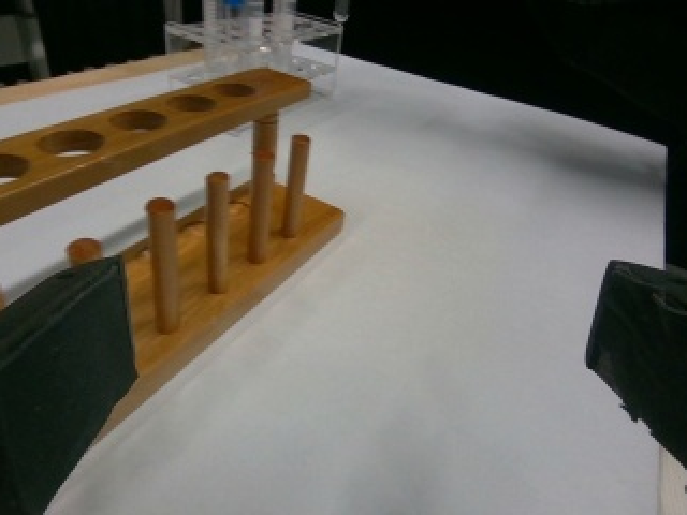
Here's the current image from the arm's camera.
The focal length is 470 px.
Between the wooden rack at (119, 162) and point (499, 417), which is at greater depth?
=> point (499, 417)
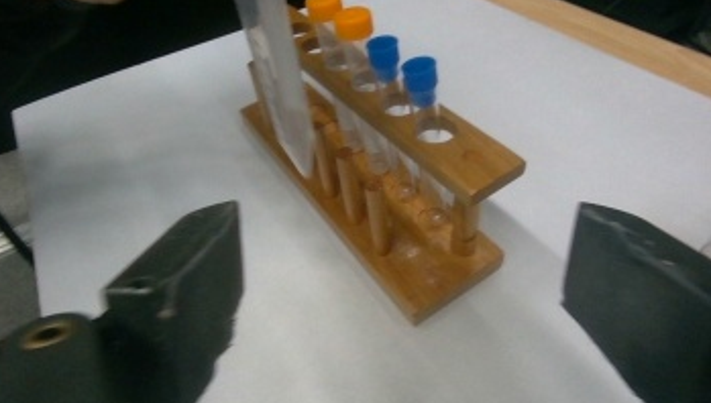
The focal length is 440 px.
Between point (388, 161) and point (675, 306), which is at greater depth?
=> point (388, 161)
